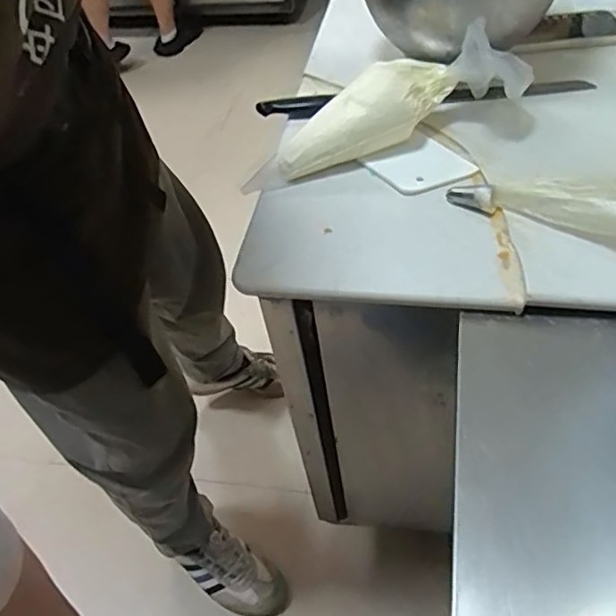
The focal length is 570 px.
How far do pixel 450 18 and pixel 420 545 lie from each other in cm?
88.9

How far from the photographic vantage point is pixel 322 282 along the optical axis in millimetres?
476

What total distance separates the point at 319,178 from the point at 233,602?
0.85m

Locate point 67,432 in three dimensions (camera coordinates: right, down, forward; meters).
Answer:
(-0.320, 0.167, 0.778)

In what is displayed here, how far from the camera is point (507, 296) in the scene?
1.416 feet

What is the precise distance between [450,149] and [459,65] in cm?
8.7

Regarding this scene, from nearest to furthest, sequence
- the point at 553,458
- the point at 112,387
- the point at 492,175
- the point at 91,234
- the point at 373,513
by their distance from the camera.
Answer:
the point at 553,458 → the point at 492,175 → the point at 91,234 → the point at 112,387 → the point at 373,513

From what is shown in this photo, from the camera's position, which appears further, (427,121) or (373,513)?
(373,513)

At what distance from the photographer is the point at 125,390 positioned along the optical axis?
66.6 cm

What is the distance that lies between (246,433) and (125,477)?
48.1 cm

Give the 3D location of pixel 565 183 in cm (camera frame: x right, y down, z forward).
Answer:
(21.0, -10.2, 45.5)

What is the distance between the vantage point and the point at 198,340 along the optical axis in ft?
3.69

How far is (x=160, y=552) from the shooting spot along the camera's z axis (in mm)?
1096

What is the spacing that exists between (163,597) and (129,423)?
1.803 feet

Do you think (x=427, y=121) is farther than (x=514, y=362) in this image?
Yes

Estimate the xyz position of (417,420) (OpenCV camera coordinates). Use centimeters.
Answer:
(13.3, 13.6, 68.1)

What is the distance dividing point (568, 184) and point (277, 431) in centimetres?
92.9

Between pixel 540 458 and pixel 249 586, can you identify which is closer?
pixel 540 458

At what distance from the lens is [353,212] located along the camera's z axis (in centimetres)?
52.5

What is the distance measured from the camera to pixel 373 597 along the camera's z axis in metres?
1.04

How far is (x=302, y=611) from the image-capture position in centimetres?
105.4

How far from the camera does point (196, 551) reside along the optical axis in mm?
1052

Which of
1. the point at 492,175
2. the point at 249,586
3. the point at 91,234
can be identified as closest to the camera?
the point at 492,175
